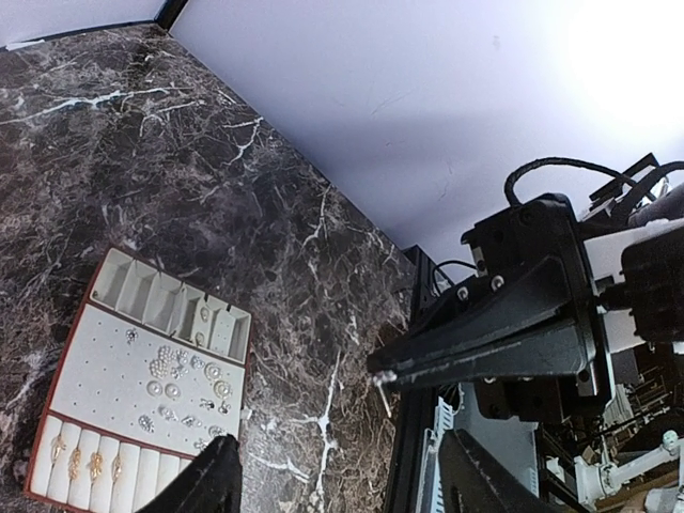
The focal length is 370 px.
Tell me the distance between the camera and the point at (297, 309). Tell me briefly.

Depth: 17.0 inches.

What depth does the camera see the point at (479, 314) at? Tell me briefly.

Close to 4.6 inches.

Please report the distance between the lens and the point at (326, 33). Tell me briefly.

22.6 inches, roughly.

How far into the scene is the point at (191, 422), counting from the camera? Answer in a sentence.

I'd say 9.7 inches.

